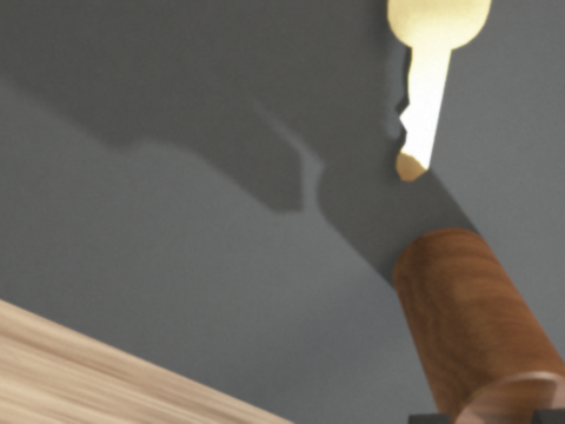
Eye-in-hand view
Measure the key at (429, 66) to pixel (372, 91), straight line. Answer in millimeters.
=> Somewhere around 14 mm.
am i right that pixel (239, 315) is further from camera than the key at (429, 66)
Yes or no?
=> Yes
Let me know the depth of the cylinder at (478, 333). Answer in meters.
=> Somewhere near 0.114 m.
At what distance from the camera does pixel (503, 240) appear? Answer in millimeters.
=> Roughly 151 mm from the viewpoint.
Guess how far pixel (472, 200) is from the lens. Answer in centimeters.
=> About 14.4 cm from the camera.
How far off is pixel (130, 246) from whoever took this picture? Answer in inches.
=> Looks like 5.8 in.
